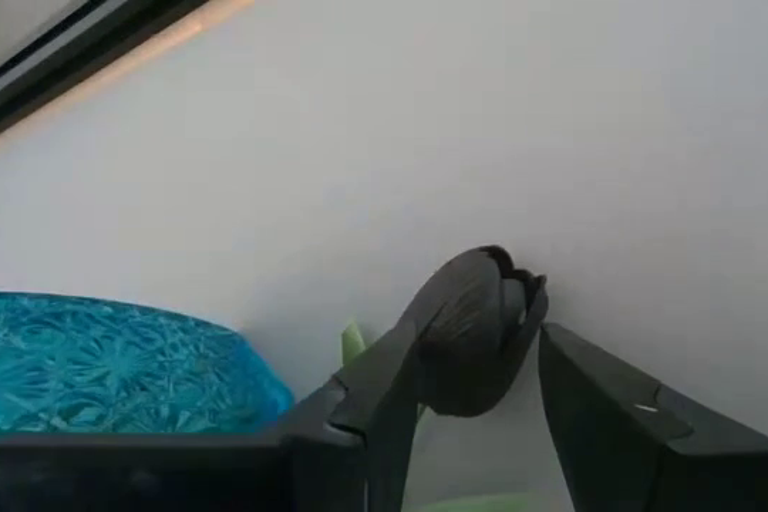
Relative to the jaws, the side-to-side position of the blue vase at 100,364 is 98 mm left.
